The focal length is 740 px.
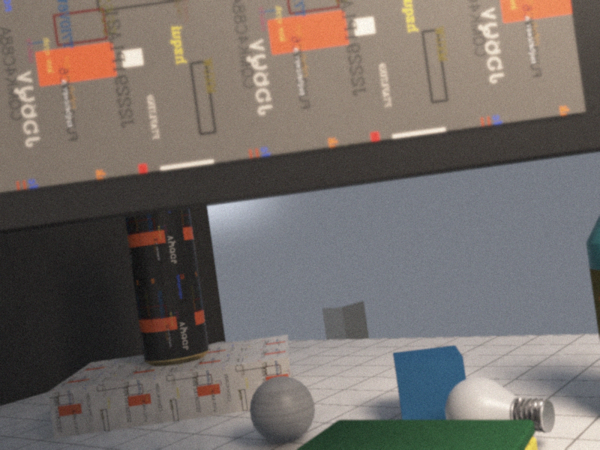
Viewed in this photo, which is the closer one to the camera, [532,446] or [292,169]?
[292,169]

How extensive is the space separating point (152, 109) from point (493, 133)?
101 millimetres

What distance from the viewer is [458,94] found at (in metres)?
0.218

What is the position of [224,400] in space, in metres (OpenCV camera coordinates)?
(-0.056, 0.130, 0.547)

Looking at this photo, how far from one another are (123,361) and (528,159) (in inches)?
19.56

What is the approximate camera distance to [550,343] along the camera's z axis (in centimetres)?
63.9

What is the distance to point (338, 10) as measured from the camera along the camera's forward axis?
218 mm

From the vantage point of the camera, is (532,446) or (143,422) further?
(143,422)

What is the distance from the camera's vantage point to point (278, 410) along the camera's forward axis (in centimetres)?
43.3

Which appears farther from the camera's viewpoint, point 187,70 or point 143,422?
point 143,422

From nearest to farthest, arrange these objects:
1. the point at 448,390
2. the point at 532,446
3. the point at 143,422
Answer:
1. the point at 532,446
2. the point at 448,390
3. the point at 143,422

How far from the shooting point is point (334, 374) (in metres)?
0.635

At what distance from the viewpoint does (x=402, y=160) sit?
0.717 feet

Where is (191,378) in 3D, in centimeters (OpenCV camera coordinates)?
(-8.0, 11.4, 54.6)

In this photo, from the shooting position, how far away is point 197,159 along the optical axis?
218mm

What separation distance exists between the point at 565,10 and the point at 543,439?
0.825 feet

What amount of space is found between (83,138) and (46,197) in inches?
0.81

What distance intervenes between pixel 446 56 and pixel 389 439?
0.563 feet

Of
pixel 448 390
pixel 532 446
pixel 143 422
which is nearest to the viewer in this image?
pixel 532 446

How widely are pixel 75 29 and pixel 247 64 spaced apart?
52 mm

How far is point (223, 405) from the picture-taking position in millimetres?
546

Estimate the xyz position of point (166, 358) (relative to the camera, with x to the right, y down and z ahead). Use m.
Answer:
(-0.106, 0.105, 0.583)

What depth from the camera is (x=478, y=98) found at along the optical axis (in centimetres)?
21.8
